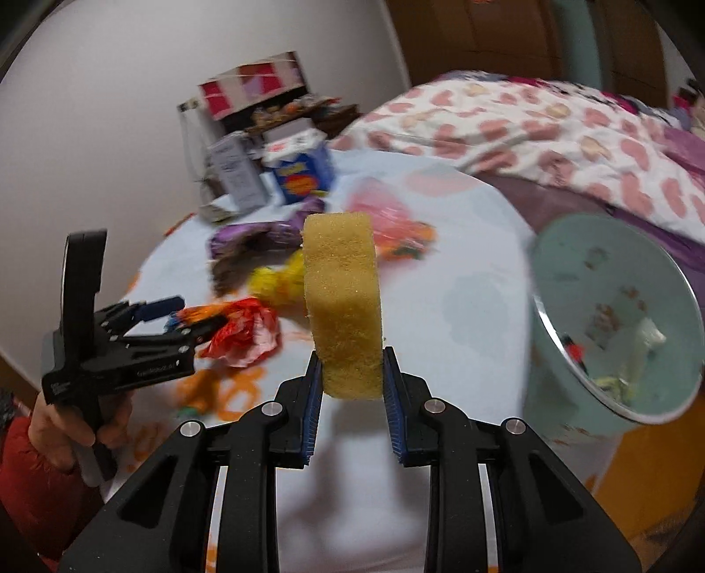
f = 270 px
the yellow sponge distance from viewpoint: 10.1 cm
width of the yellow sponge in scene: 2.7 cm
